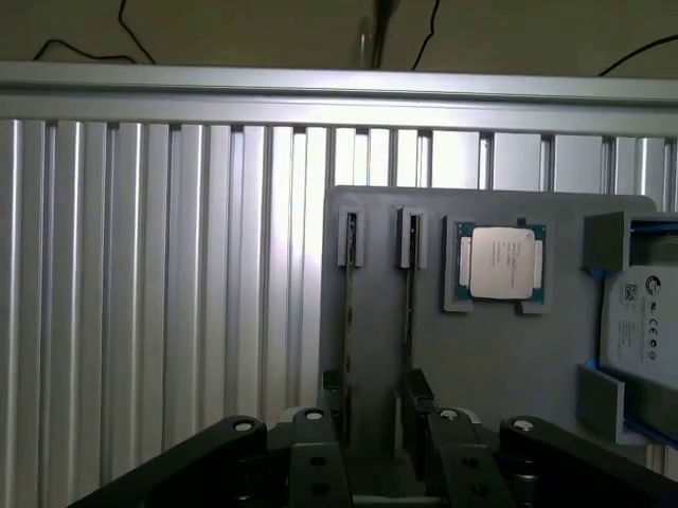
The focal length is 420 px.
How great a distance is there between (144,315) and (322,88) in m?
0.18

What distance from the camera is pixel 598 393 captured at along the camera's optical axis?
23.6cm

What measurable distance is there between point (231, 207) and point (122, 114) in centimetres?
9.2

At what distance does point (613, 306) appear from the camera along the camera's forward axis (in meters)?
0.24

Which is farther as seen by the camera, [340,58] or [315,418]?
[340,58]

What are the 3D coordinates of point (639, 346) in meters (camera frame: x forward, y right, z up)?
(0.220, 0.160, -0.047)

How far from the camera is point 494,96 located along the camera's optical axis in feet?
0.87

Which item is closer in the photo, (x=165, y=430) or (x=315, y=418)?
(x=315, y=418)

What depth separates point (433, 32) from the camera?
1077 millimetres

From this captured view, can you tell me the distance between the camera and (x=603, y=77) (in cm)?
26.5

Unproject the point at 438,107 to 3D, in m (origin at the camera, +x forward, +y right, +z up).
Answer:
(0.265, 0.064, 0.097)

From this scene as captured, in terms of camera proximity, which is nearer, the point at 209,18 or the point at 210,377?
the point at 210,377

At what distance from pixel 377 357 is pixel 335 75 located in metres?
0.18

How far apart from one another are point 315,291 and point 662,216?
19.7 cm

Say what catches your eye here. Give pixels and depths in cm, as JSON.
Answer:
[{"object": "CPU", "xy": [495, 262], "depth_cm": 24.4}, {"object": "hard drive", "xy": [646, 316], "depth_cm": 21.5}, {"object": "bare grey tray", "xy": [499, 381], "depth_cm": 25.8}, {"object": "ram", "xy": [350, 316], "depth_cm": 25.4}]

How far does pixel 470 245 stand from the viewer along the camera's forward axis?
24.5 centimetres

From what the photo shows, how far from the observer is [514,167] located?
0.867 ft

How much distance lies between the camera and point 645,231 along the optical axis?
0.726 ft
